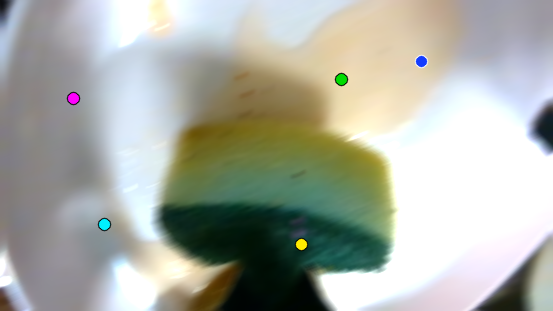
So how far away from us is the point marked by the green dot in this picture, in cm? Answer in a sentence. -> The point marked by the green dot appears at a camera distance of 8.0 centimeters.
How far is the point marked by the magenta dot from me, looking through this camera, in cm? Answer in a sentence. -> By my estimate, the point marked by the magenta dot is 6.1 centimeters from the camera.
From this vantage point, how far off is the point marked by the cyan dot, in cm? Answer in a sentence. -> The depth at the point marked by the cyan dot is 7.8 centimeters.
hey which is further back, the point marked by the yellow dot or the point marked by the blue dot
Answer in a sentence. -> In terms of distance to the camera, between the point marked by the yellow dot and the point marked by the blue dot the larger belongs to the point marked by the blue dot.
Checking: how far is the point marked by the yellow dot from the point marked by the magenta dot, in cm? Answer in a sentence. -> The estimated distance from the point marked by the magenta dot to the point marked by the yellow dot is 6.0 centimeters.
